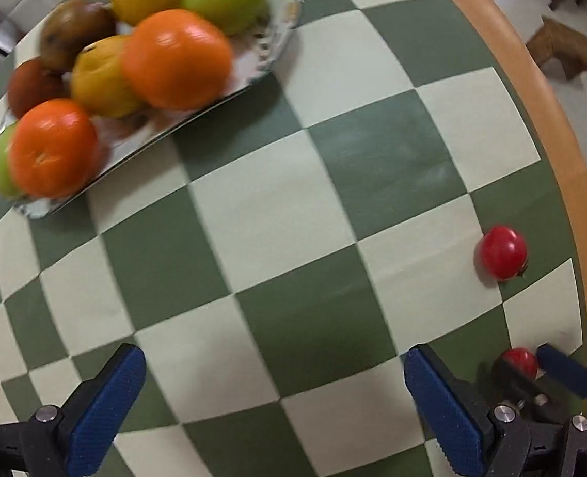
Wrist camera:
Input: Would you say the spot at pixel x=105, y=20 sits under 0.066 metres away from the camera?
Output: Nope.
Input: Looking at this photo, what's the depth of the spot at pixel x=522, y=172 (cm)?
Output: It's about 17.6 centimetres away.
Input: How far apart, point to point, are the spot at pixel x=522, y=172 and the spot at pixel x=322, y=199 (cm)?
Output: approx 14.6 centimetres
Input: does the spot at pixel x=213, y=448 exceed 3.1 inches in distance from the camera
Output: Yep.
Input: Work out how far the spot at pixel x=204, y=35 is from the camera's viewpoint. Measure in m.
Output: I'd say 0.134 metres.
